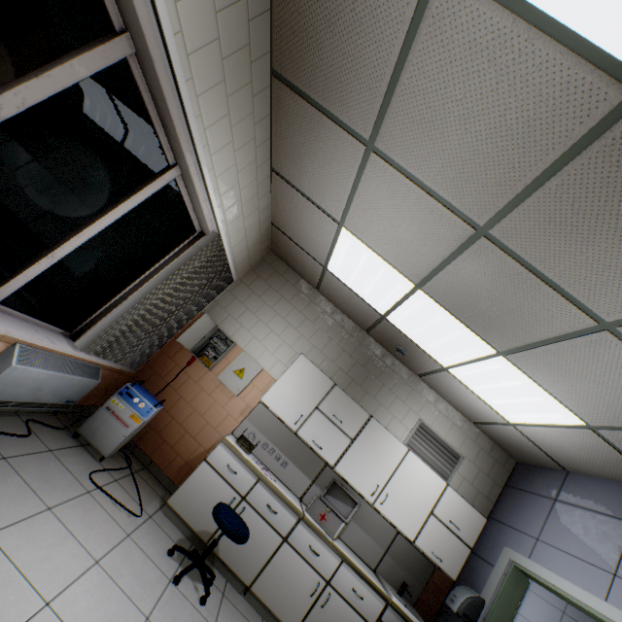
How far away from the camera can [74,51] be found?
1550 millimetres

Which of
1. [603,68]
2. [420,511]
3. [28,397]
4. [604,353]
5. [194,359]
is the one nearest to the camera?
[603,68]

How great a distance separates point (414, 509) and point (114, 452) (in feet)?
11.2

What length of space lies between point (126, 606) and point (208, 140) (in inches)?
129

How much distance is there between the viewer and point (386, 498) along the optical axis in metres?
3.67

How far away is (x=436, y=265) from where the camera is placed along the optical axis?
269cm

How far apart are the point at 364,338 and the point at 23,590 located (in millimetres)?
4034

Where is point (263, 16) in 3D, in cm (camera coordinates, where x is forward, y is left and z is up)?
(204, 31, 193)

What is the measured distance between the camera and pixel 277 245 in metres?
4.68

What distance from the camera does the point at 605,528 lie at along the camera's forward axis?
2.94 metres

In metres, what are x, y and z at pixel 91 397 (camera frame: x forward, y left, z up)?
(3.72, 2.62, -1.04)

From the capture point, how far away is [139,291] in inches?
115

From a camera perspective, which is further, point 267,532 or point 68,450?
point 267,532

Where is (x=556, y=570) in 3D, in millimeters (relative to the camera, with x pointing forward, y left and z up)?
(3027, -2389, -2521)

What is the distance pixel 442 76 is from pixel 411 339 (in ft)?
9.53

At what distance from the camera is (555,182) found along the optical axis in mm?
1642

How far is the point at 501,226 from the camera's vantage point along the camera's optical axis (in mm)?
2031

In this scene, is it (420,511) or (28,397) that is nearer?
(28,397)

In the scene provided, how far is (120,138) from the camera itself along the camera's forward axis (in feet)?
6.68

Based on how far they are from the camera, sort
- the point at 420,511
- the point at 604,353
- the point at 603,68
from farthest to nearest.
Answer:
1. the point at 420,511
2. the point at 604,353
3. the point at 603,68

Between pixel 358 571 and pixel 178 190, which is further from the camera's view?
pixel 358 571

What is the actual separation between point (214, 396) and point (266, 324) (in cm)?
123

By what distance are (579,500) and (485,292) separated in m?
2.73
